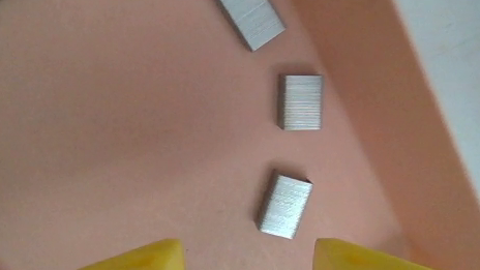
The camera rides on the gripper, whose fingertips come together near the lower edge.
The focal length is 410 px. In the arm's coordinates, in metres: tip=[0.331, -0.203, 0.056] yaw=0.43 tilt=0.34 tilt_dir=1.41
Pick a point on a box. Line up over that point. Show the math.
Box: pixel (66, 128)
Spot straight below the gripper: (225, 197)
Gap right in the picture ≈ -0.047 m
Gap up in the picture ≈ 0.026 m
Picture right, in the arm's axes = (cos(yaw), sin(yaw)) = (cos(0.43), sin(0.43)) = (0.909, 0.417)
Picture up, in the arm's axes = (-sin(yaw), cos(yaw)) = (-0.417, 0.909)
Move = gap right * picture right + gap up * picture up = -0.047 * (0.909, 0.417) + 0.026 * (-0.417, 0.909) = (-0.054, 0.004) m
Goal = tip + move = (0.331, -0.203) + (-0.054, 0.004) = (0.277, -0.199) m
Length of the move = sqrt((-0.054)^2 + 0.004^2) = 0.054 m
Lined up before moving (within 0.02 m)? 0.054 >= 0.02, so no
